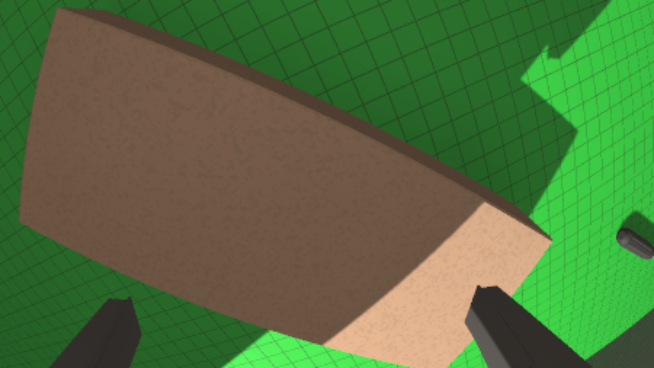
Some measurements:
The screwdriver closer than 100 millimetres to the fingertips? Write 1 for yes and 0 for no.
0

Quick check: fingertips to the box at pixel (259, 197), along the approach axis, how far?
Approx. 31 millimetres

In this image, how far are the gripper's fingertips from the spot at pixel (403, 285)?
Approx. 51 millimetres

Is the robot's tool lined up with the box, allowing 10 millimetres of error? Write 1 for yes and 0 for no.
0

